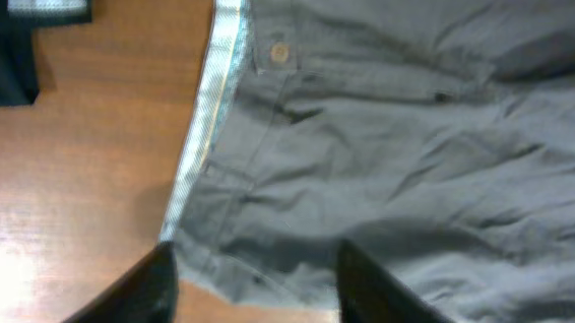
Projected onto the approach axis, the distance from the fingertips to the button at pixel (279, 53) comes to 21.2 centimeters.
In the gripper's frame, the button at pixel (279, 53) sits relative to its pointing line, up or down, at 1.6 centimeters up.
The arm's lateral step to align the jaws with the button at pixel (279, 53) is 1.8 centimeters right.
